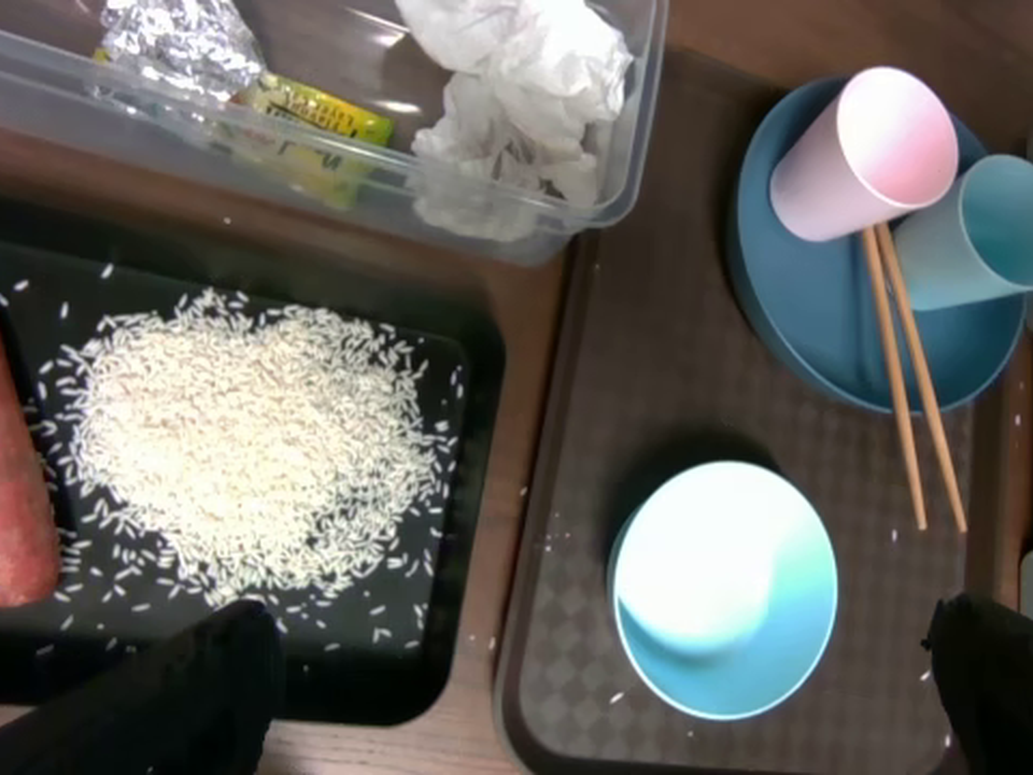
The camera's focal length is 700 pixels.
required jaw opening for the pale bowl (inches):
4.5
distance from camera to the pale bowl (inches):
14.8
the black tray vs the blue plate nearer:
black tray
